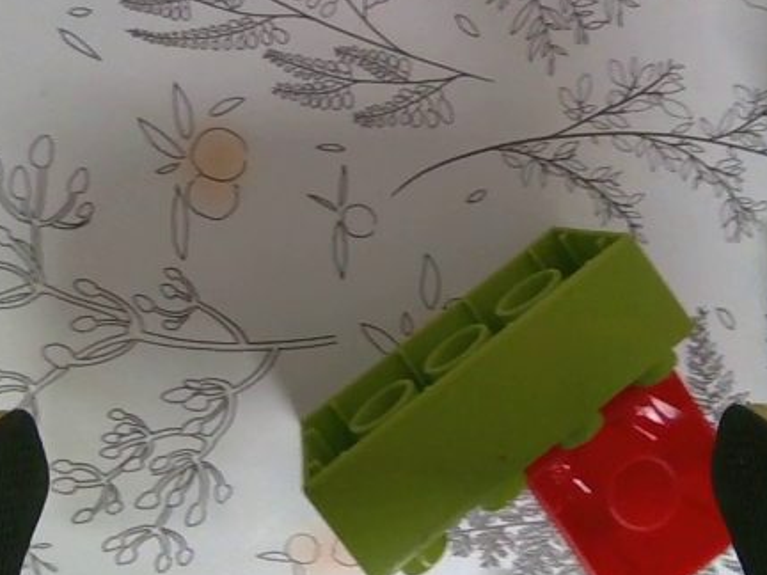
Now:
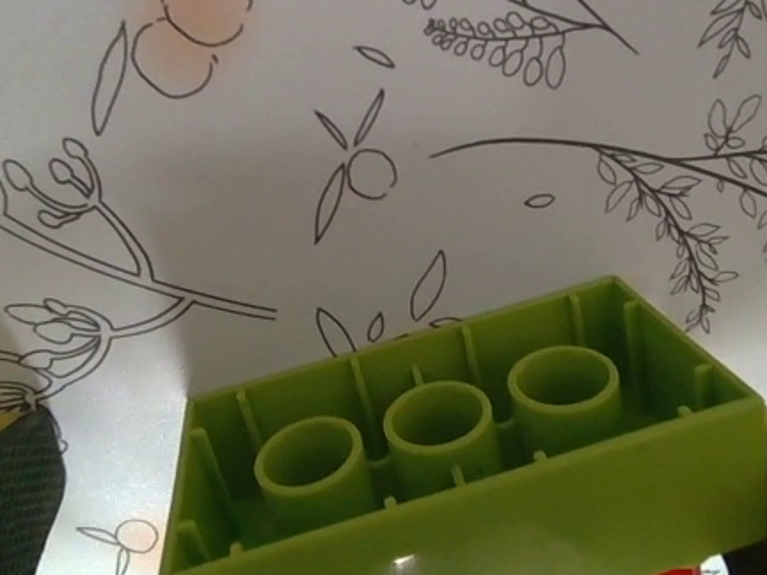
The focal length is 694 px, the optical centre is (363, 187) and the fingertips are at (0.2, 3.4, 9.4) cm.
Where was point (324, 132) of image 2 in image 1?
[318, 205]
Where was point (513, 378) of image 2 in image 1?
[499, 307]
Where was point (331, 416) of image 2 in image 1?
[391, 383]
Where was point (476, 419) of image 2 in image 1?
[478, 336]
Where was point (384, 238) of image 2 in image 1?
[385, 259]
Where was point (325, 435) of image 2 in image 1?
[390, 394]
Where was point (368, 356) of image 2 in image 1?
[407, 343]
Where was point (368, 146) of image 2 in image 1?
[349, 203]
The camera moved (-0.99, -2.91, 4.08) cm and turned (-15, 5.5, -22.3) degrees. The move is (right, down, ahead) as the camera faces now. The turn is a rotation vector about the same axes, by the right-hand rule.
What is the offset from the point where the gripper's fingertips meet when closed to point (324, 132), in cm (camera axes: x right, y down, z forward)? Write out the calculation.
Match in image 1: (318, 205)
Lens distortion: small
Corrected for the turn = (318, 205) rotated by (15, -5.5, 22.3) degrees = (282, -9)
Shift in y = -9 - 132 = -141 px
Pixels from centre = -9 - 187 = -196 px
Depth = (focal length · move down - pixels from centre · move ahead) / shift = (694 · (-2.91) - (-196) · 4.08) / (-141) = (-2019.54 - (-799.68)) / (-141) = -1219.86 / (-141) = 8.7 cm
Right of the camera = (x - centre x) · depth / focal length = (324 - 363) · 8.7 / 694 = -0.5 cm
Down from the camera = (y - centre y) · depth / focal length = (132 - 187) · 8.7 / 694 = -0.7 cm
From the fingertips = (right, down, depth) - fingertips = (-0.5, -0.7, 8.7) - (0.2, 3.4, 9.4) = (-0.7, -4.1, -0.7) cm
Is that point where the fingertips would close? no
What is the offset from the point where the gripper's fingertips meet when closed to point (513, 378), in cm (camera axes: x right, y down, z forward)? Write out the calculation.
Match in image 1: (499, 307)
Lens distortion: small
Corrected for the turn = (499, 307) rotated by (15, -5.5, 22.3) degrees = (411, 157)
Shift in y = 157 - 378 = -221 px
Pixels from centre = 157 - 187 = -30 px
Depth = (focal length · move down - pixels from centre · move ahead) / shift = (694 · (-2.91) - (-30) · 4.08) / (-221) = (-2019.54 - (-122.4)) / (-221) = -1897.14 / (-221) = 8.6 cm
Right of the camera = (x - centre x) · depth / focal length = (513 - 363) · 8.6 / 694 = 1.9 cm
Down from the camera = (y - centre y) · depth / focal length = (378 - 187) · 8.6 / 694 = 2.4 cm
From the fingertips = (right, down, depth) - fingertips = (1.9, 2.4, 8.6) - (0.2, 3.4, 9.4) = (1.7, -1.0, -0.8) cm
Is that point where the fingertips would close? maybe
